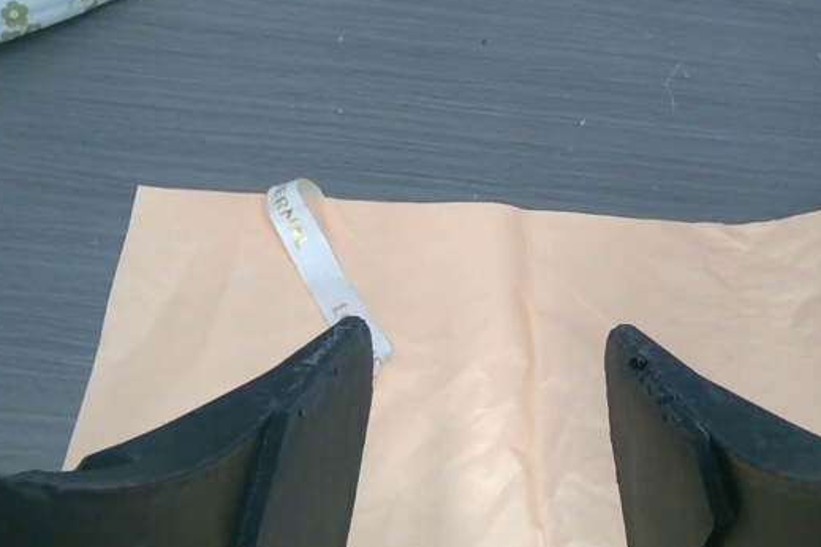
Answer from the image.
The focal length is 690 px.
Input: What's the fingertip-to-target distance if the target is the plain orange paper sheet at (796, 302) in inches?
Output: 14.9
